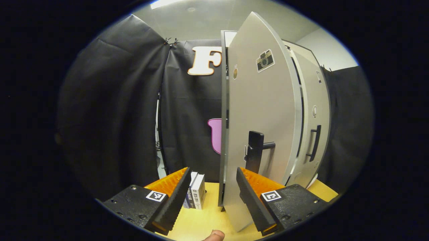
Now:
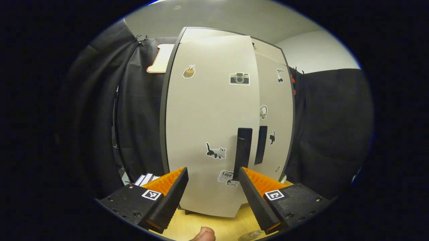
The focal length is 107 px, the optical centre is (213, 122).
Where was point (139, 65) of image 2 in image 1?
[177, 67]
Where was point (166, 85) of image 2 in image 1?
[225, 87]
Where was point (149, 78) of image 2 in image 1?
[190, 81]
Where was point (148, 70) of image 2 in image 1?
[189, 72]
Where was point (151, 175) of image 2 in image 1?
[196, 173]
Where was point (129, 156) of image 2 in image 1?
[172, 155]
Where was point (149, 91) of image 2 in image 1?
[193, 93]
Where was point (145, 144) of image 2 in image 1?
[190, 144]
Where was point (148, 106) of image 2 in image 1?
[194, 107]
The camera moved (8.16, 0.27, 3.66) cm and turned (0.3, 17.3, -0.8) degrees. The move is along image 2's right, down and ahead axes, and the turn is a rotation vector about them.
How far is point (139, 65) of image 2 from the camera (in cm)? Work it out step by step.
Match in image 1: (177, 67)
Lens distortion: too large to triangulate
Estimated depth ≈ 49.7 cm
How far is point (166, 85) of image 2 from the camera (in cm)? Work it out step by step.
Match in image 1: (225, 87)
Lens distortion: too large to triangulate
Estimated depth ≈ 27.9 cm
